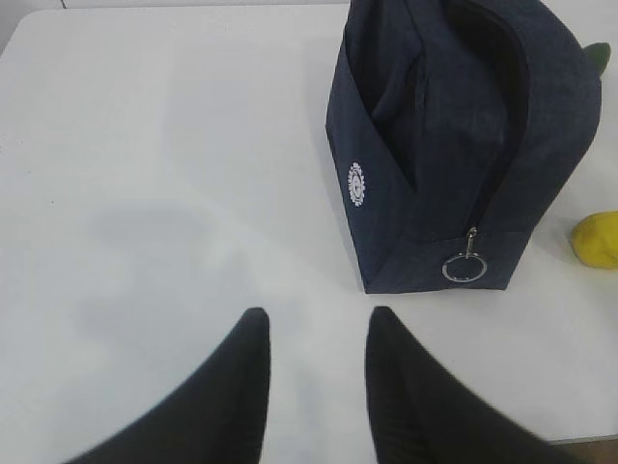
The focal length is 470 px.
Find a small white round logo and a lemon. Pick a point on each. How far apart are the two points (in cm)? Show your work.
Small white round logo: pixel (354, 176), depth ≈ 36.1 cm
Lemon: pixel (595, 234), depth ≈ 38.5 cm
Gap in the image plane ≈ 20.0 cm
Depth gap = 38.5 - 36.1 = 2.4 cm
Distance = √(gap in the image plane² + depth gap²) = √(20.0² + 2.4²) = 20.1 cm
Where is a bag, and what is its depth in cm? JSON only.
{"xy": [464, 105], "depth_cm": 25.7}
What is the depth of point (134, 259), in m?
0.387
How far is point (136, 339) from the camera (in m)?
0.345
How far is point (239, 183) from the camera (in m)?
0.440
